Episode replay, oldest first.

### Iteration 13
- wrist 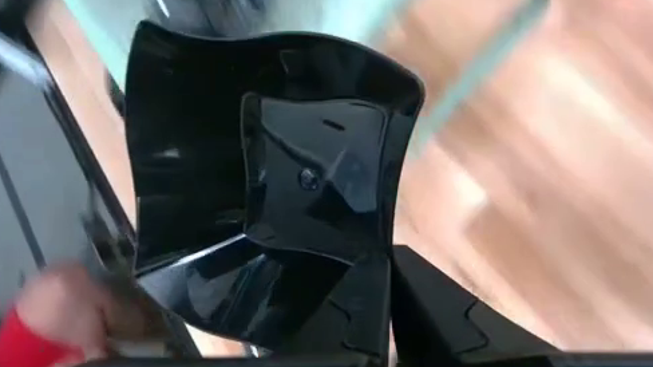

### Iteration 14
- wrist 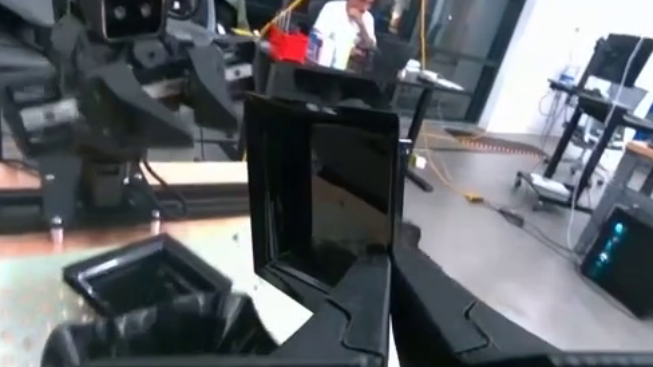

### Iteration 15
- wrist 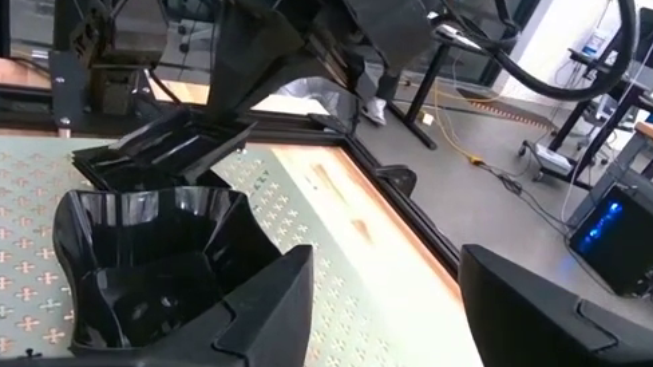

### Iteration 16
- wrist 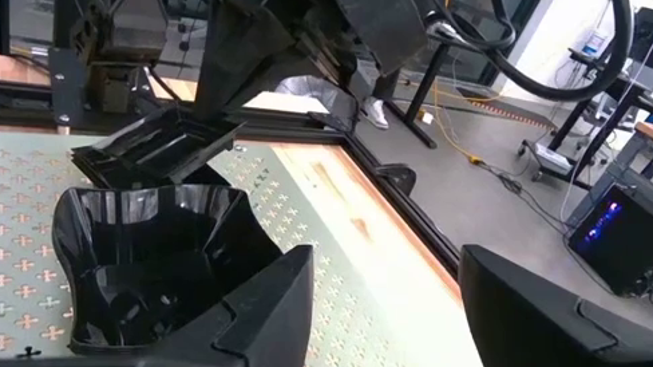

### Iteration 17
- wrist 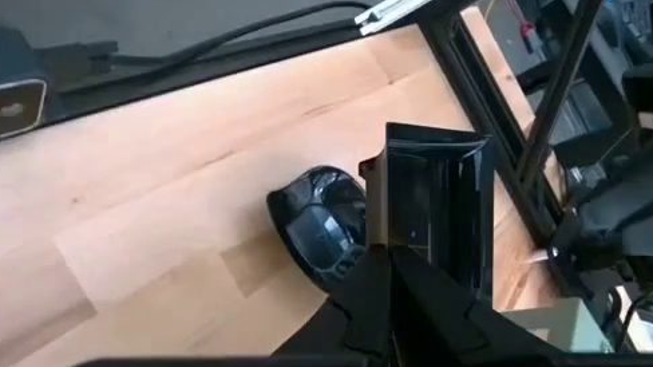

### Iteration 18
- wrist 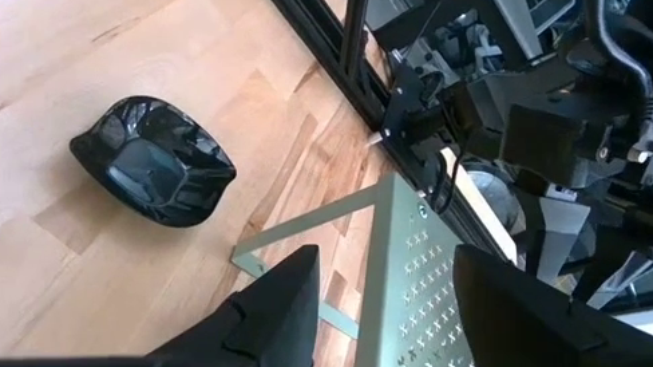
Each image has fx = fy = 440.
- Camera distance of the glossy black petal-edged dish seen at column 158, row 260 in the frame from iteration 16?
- approx. 9 in
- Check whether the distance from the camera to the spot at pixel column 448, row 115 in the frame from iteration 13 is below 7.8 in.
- no
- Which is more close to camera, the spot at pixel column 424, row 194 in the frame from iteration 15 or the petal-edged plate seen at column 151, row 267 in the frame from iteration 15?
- the petal-edged plate seen at column 151, row 267 in the frame from iteration 15
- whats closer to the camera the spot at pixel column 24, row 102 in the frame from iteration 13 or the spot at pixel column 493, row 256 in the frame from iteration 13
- the spot at pixel column 493, row 256 in the frame from iteration 13
